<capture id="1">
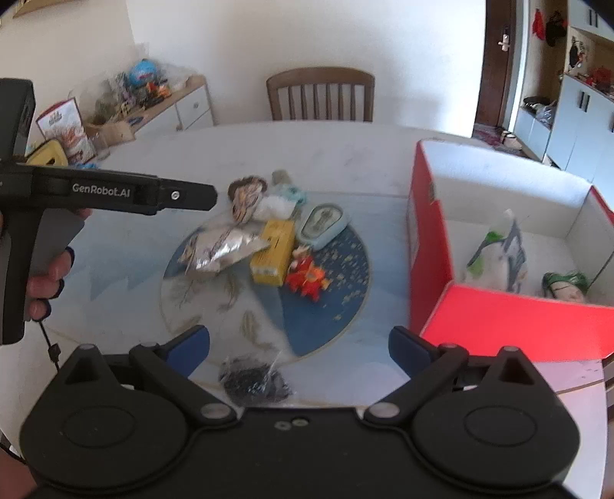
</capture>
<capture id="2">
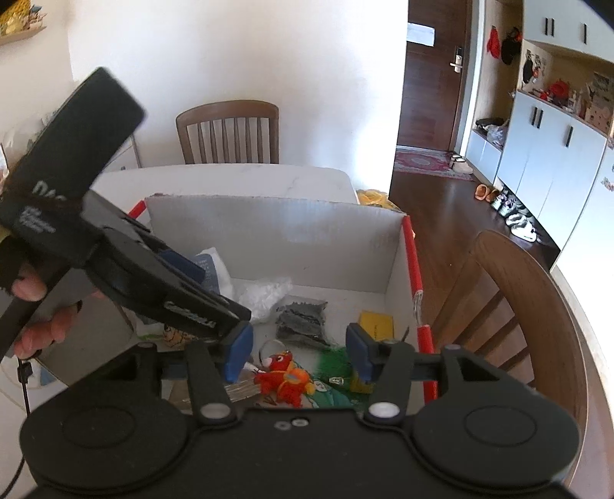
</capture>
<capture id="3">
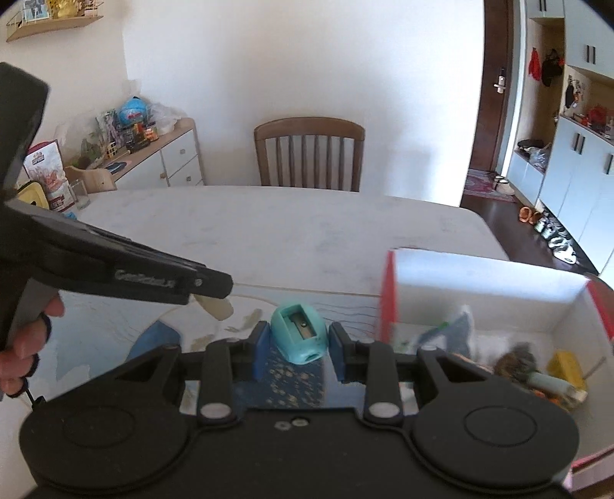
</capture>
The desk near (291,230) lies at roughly 19.2 inches from the camera.
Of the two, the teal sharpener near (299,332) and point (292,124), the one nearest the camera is the teal sharpener near (299,332).
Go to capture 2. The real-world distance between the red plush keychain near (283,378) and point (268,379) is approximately 0.4 inches.
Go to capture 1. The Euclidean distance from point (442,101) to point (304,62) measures 25.4 inches.
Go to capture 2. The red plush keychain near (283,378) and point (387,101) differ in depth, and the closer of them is the red plush keychain near (283,378).
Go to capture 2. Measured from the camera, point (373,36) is 33.3 inches away.
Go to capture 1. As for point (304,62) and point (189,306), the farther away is point (304,62).
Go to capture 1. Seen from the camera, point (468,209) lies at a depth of 12.8 inches.
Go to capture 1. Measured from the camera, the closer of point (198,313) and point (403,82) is point (198,313).
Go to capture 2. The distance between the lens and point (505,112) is 78.8 inches.
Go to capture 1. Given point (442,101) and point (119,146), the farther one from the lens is point (442,101).
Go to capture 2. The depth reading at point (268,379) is 7.4 inches.
